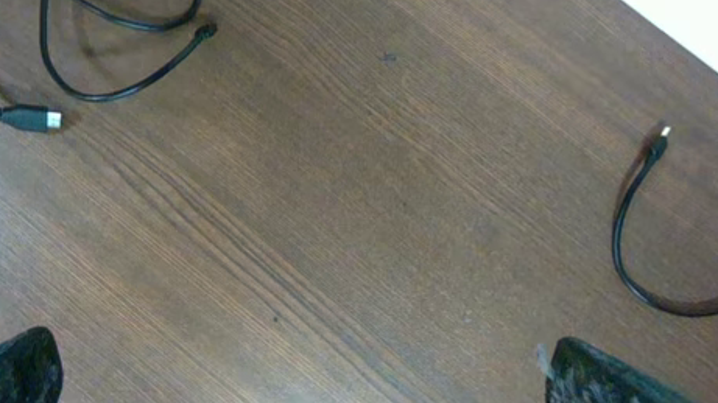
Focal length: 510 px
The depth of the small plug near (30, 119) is 405 millimeters.
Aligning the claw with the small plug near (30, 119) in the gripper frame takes 226 millimeters to the left and 56 millimeters down.
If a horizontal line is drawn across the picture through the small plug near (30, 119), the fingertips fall below it.
